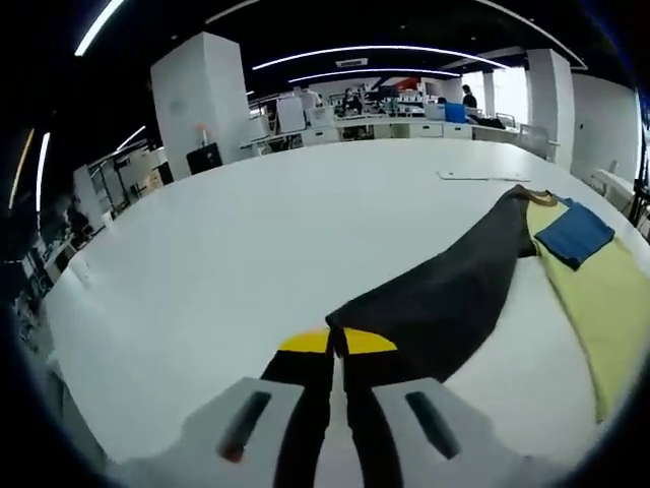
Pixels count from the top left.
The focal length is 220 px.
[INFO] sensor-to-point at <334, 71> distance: 489.6 cm.
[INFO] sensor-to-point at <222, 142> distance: 195.2 cm.
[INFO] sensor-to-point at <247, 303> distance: 21.1 cm.
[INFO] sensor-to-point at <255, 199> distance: 47.6 cm.
